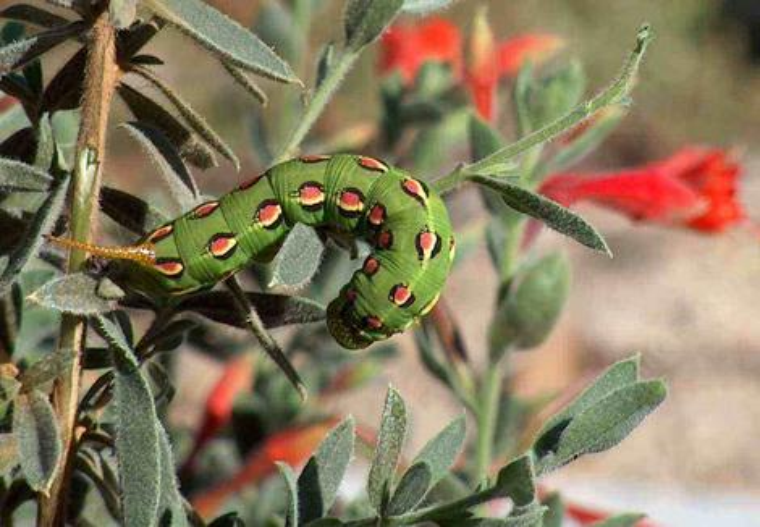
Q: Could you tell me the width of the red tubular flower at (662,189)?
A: 1.1 cm
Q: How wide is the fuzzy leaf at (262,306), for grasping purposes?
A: 0.4 cm
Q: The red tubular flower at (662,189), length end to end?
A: 3.4 cm
